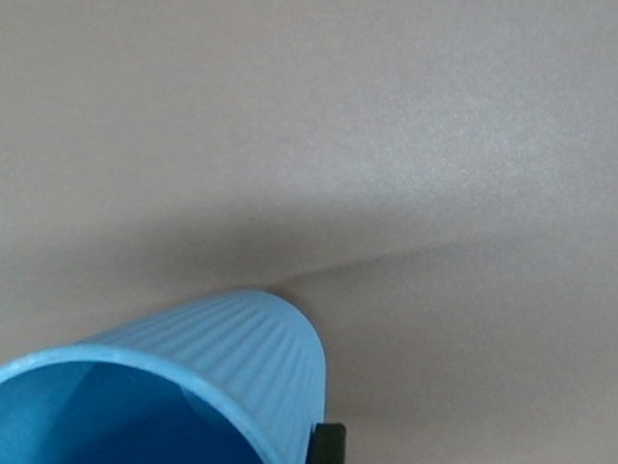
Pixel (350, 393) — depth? approximately 252 mm
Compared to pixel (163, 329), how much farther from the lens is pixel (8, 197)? approximately 92 mm
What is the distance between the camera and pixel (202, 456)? approximately 220 mm
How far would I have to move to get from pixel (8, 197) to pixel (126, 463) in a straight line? approximately 122 mm
